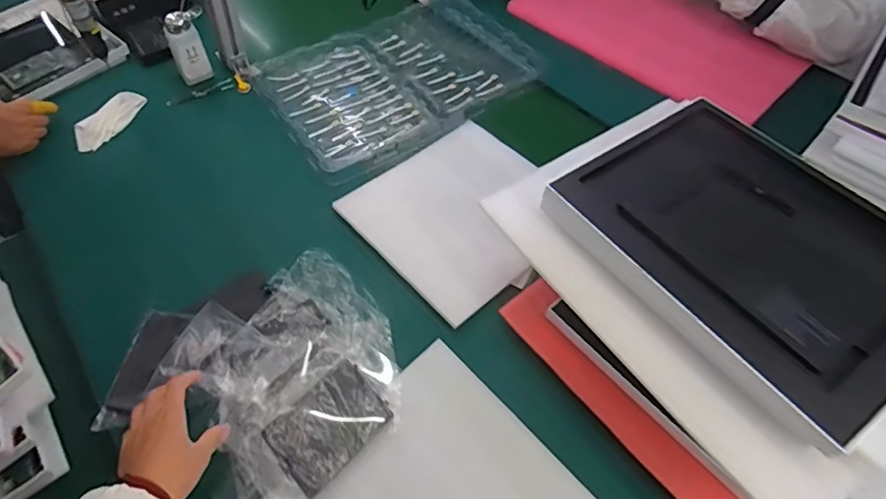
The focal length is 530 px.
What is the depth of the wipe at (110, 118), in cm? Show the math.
Opposite edges: (77, 149), (146, 98)
Physical size: about 14.7 cm
Size in pixels = sqrt((146 - 77)^2 + (149 - 98)^2) = 86 px
Distance = focal length * physical size / size in pixels = 530 * 14.7 / 86 = 90.6 cm
